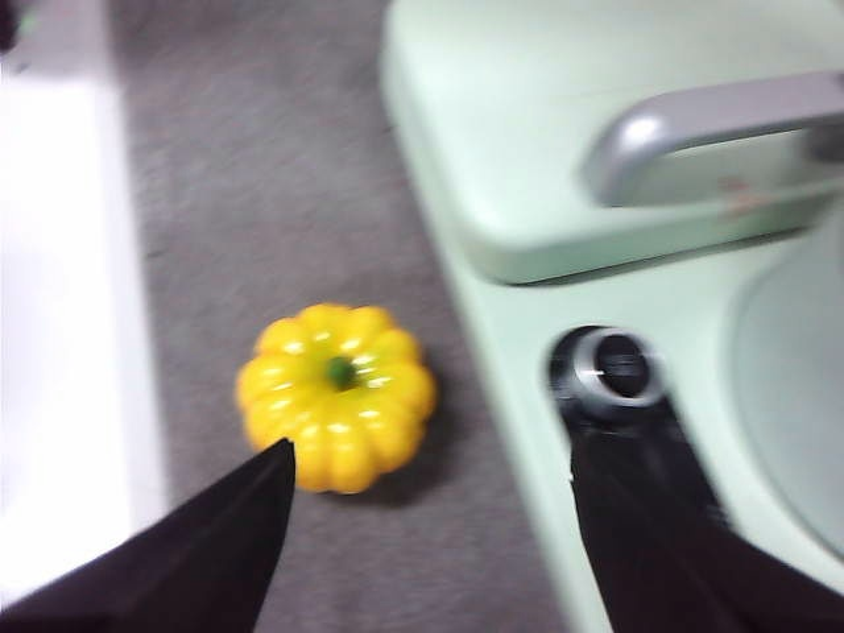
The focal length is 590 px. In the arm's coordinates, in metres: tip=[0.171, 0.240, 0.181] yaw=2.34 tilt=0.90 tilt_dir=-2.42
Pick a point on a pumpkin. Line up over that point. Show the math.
Pumpkin: at (336, 394)
Where the gripper would land: (404, 565)
Gap right in the image ≈ -0.031 m
Gap up in the image ≈ 0.055 m
Image right, in the arm's axes = (cos(yaw), sin(yaw)) = (cos(2.34), sin(2.34)) = (-0.696, 0.718)
Image up, in the arm's axes = (-sin(yaw), cos(yaw)) = (-0.718, -0.696)
Move = gap right × image right + gap up × image up = -0.031 × (-0.696, 0.718) + 0.055 × (-0.718, -0.696) = (-0.018, -0.061) m
Goal = tip + move = (0.171, 0.240) + (-0.018, -0.061) = (0.153, 0.179) m
Length of the move = √((-0.018)² + (-0.061)²) = 0.064 m
Lined up already (within 0.02 m)? 0.064 ≥ 0.02, so no
